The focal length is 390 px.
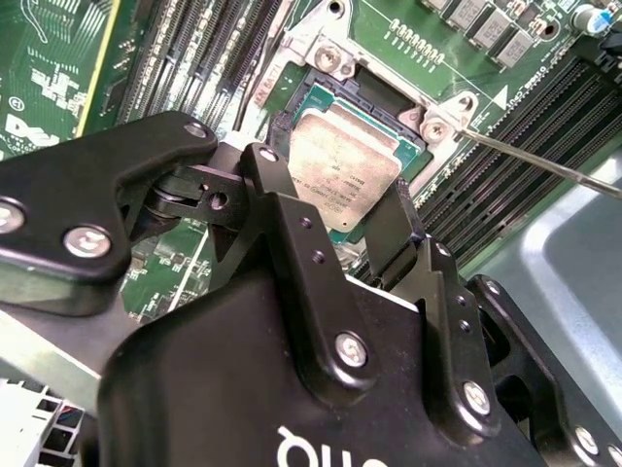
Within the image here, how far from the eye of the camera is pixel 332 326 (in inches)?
2.71

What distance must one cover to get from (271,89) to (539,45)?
3.62 inches

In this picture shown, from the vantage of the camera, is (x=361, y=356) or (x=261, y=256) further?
(x=261, y=256)

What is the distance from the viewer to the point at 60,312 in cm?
6.3

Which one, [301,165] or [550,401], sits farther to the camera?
[301,165]

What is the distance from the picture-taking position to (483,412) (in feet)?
0.24

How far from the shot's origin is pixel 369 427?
6.5 centimetres

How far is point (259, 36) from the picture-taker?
12.6cm

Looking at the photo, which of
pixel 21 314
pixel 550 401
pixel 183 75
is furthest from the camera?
pixel 183 75

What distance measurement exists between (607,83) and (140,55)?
15.9 cm

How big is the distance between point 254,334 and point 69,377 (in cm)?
3.0

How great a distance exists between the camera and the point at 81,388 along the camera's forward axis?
0.199 ft

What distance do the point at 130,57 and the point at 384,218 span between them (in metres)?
0.10

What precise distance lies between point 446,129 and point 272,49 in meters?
0.07

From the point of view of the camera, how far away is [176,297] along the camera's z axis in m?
0.20

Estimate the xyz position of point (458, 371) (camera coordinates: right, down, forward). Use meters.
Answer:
(0.030, 0.028, 0.078)

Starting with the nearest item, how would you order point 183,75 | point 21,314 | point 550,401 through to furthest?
1. point 21,314
2. point 550,401
3. point 183,75

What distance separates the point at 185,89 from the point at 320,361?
4.39 inches

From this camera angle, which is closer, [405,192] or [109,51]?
[109,51]

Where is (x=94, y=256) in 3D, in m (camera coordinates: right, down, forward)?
(-0.035, 0.004, 0.062)

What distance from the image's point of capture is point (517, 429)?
0.08 metres

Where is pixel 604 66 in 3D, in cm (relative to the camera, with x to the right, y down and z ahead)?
(9.2, -5.1, 11.8)

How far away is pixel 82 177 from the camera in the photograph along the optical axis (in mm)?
73
